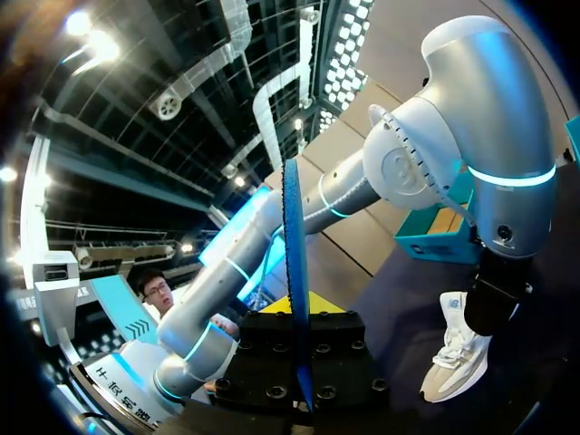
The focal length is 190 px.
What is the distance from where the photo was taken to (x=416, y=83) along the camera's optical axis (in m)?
1.108

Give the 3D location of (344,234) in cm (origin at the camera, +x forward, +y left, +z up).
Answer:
(209.5, -46.6, -12.6)

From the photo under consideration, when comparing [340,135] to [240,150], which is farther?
[240,150]

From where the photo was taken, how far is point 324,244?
2038 mm

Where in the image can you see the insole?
(294, 273)

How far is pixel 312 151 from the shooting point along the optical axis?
7.598 ft

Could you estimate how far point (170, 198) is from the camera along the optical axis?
16.201 ft

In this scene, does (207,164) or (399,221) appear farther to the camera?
(207,164)

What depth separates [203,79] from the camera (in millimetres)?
2450

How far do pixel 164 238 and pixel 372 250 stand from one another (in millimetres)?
7406

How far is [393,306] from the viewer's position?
61.2 centimetres

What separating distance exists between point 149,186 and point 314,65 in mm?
6290

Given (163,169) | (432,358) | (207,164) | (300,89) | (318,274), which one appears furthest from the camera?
(207,164)

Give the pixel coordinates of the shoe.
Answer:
(457,355)

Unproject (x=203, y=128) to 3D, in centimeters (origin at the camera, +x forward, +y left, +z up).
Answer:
(456.9, 292.7, 278.5)

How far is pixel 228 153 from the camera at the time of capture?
596.2cm

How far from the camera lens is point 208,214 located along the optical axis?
6873mm

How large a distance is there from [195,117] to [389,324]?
5757 millimetres

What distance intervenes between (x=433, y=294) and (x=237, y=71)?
5.608m
